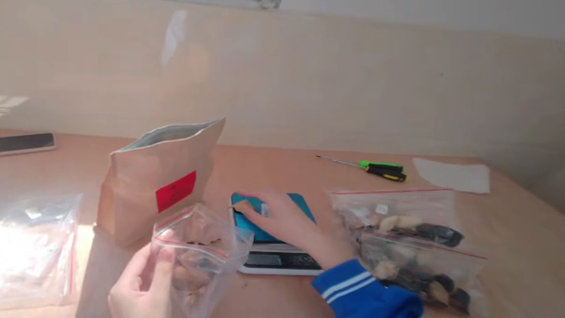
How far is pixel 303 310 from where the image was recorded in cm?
38.0

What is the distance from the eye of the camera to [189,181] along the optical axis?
38.0cm

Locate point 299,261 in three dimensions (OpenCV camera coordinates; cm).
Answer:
(1.9, 18.7, 42.6)

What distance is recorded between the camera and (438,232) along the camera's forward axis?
474 millimetres

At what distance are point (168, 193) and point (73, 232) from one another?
0.559ft

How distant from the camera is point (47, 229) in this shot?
367 millimetres

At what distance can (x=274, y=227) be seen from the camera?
0.385m

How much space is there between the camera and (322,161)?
2.374 feet

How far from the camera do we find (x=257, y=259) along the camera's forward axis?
41.7 cm

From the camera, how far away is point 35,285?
301 millimetres

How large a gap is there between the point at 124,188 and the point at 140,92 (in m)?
0.484

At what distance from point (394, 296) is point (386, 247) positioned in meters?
0.162

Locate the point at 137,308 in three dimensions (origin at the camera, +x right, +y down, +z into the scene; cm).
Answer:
(-12.2, 16.8, 23.4)

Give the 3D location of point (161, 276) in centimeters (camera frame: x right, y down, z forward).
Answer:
(-11.1, 14.5, 26.0)

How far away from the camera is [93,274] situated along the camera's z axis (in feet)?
1.106

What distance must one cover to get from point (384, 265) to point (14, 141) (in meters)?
0.713

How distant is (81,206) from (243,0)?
1.740 feet
